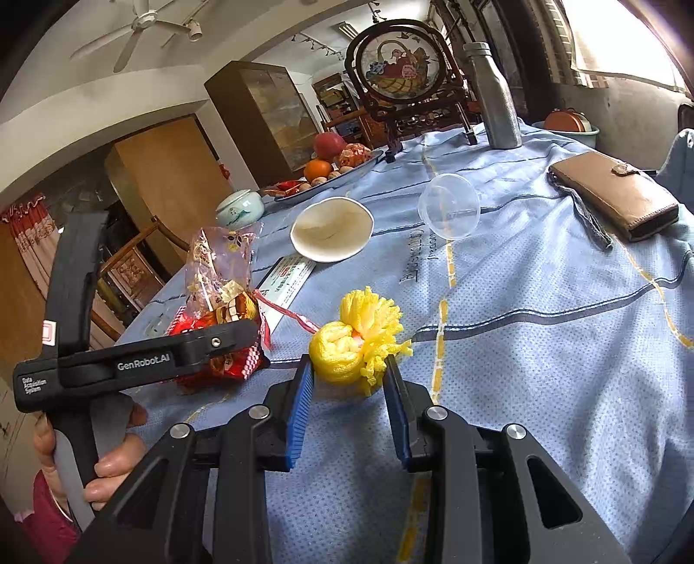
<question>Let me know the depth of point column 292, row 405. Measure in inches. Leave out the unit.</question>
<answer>3.2</answer>
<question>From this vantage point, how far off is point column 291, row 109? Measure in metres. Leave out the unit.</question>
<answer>2.520</answer>
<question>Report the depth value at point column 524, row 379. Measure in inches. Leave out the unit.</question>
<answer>3.8</answer>
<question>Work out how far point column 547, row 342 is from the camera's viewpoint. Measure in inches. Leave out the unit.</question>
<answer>4.1</answer>
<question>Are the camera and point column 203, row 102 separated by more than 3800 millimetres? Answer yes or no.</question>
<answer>No</answer>
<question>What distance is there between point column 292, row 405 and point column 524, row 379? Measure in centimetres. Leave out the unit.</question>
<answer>9.8</answer>
